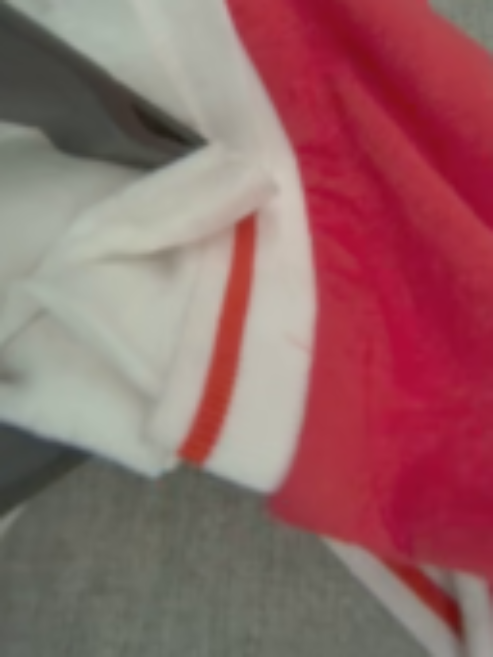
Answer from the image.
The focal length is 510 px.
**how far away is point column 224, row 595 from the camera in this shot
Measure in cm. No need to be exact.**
9 centimeters.

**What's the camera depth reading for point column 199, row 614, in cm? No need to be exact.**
9 centimeters.

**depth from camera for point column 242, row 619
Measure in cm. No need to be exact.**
9 centimeters.

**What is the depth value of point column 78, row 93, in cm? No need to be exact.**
7 centimeters.

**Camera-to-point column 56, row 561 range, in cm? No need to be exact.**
9 centimeters.

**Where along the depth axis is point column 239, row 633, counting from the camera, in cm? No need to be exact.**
9 centimeters.

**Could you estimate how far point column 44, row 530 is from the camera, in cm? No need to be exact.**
9 centimeters.

